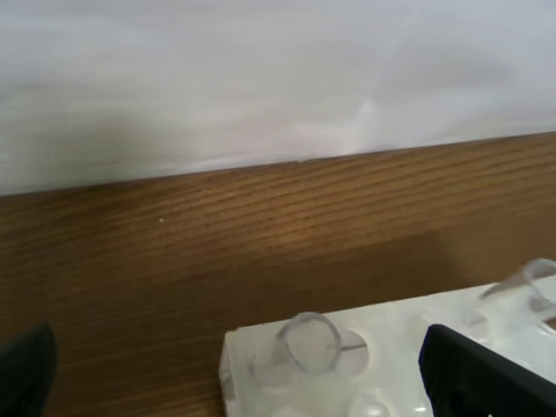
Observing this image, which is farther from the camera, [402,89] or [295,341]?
[402,89]

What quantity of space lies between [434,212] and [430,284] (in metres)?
0.06

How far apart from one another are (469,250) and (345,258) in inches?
3.82

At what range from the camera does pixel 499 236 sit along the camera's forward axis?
0.30 meters

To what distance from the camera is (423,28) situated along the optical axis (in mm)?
230

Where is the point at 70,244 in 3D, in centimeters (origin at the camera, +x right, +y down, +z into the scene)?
(-14.0, 2.5, 23.9)

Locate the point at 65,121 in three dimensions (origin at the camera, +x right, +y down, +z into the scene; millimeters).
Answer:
(-128, -53, 213)

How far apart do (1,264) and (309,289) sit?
0.20 m

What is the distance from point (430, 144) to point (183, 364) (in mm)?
270

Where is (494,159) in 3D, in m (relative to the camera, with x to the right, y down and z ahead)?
(0.187, -0.043, 0.347)

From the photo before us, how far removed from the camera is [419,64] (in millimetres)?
255

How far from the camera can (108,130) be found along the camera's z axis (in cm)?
22.8

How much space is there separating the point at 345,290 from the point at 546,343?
4.39 inches

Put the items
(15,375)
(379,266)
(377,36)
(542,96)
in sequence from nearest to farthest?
(15,375), (377,36), (379,266), (542,96)

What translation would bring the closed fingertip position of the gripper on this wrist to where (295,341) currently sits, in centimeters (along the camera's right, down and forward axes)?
(1.7, 1.4, 4.8)

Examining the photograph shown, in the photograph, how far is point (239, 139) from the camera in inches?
10.62

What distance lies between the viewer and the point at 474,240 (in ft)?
0.98

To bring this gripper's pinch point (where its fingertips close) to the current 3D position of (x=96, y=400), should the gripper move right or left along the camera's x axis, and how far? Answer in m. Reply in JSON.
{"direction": "left", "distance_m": 0.089}

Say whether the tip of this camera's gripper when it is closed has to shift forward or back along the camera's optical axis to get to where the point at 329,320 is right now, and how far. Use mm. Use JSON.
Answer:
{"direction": "forward", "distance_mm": 56}

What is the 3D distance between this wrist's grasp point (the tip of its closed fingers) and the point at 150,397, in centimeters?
14.1

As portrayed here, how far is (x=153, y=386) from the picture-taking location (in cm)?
20.5

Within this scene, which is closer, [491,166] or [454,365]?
[454,365]

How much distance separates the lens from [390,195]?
1.003 ft

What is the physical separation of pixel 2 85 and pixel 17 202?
99 mm

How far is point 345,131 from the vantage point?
11.65 inches

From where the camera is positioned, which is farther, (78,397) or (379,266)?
(379,266)

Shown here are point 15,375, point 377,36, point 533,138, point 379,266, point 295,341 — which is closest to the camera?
point 15,375
